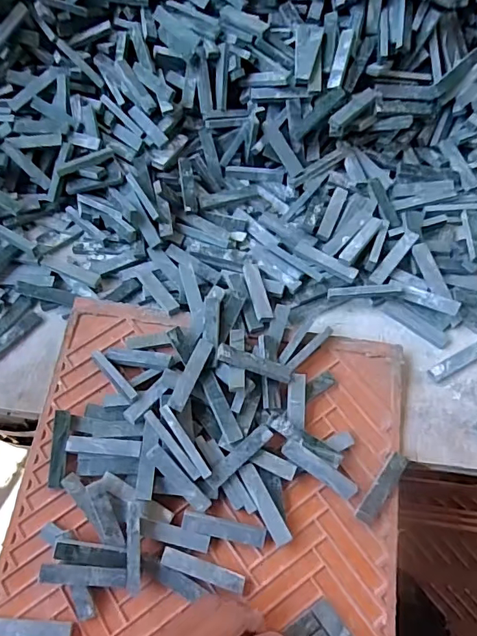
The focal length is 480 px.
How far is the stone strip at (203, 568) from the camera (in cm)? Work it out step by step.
Endpoints: (162, 555), (245, 588)
Real span ~ 6.7 cm
Span in the image = sqrt((245 - 162)**2 + (588 - 555)**2) = 89 px
Distance from the camera = focal length * real span / span in the image = 480 * 6.7 / 89 = 36.1 cm
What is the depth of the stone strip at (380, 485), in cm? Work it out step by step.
Endpoints: (403, 456), (362, 521)
Real span ~ 5.9 cm
Span in the image = sqrt((403 - 362)**2 + (521 - 456)**2) = 77 px
Distance from the camera = focal length * real span / span in the image = 480 * 5.9 / 77 = 36.8 cm
